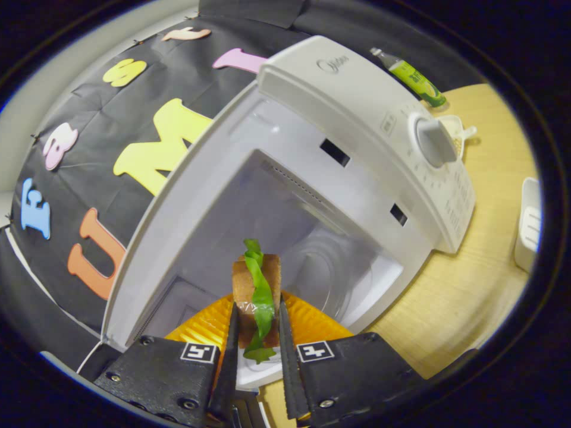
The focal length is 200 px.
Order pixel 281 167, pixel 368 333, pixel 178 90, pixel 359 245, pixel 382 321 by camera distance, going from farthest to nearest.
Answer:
pixel 178 90 > pixel 359 245 > pixel 382 321 > pixel 281 167 > pixel 368 333

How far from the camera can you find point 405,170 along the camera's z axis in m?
0.107

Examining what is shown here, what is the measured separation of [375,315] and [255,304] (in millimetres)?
145

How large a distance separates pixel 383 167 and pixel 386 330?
0.632ft

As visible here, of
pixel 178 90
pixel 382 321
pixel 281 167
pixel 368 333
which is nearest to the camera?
pixel 368 333

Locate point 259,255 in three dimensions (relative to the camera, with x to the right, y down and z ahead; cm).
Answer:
(-1.8, 3.3, 13.0)

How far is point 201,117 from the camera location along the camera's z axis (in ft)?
1.508

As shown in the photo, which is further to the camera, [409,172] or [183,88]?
[183,88]

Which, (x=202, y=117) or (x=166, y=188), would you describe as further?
(x=202, y=117)

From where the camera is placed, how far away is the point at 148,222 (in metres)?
0.099

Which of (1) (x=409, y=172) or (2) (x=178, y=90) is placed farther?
(2) (x=178, y=90)

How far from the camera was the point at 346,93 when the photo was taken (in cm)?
9.2

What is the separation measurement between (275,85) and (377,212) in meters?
0.124

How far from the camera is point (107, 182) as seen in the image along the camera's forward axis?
1.308 feet

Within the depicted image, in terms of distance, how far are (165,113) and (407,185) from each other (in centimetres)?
65.4

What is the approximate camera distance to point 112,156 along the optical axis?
1.314ft

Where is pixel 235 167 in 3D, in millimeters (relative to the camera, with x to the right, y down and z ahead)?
(-29, -32, 109)

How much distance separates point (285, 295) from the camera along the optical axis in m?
0.133

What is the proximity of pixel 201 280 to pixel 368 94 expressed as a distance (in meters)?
0.409

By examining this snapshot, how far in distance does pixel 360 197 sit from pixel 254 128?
3.54 inches

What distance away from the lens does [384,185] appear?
0.131 m

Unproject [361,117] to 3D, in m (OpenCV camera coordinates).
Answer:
(0.050, -0.066, 0.096)

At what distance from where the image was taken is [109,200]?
40.0cm
